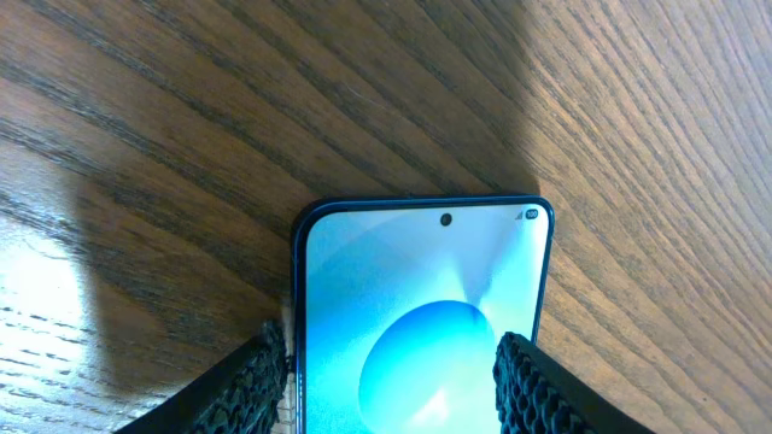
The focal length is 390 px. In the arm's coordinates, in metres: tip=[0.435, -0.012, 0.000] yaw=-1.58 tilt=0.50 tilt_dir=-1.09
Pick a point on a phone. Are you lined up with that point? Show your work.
Phone: at (421, 277)
Spot straight below the gripper: (374, 342)
Error right in the picture: about 0.013 m
Error up in the picture: about 0.016 m
Picture right, in the arm's axes = (cos(yaw), sin(yaw)) = (cos(-1.58), sin(-1.58)) = (-0.009, -1.000)
Picture up, in the arm's axes = (-sin(yaw), cos(yaw)) = (1.000, -0.009)
Move = error right * picture right + error up * picture up = 0.013 * (-0.009, -1.000) + 0.016 * (1.000, -0.009) = (0.016, -0.013) m
Target = tip + move = (0.435, -0.012) + (0.016, -0.013) = (0.451, -0.025) m
Length of the move = sqrt(0.016^2 + (-0.013)^2) = 0.021 m
Lined up (within 0.02 m)? 0.021 >= 0.02, so no
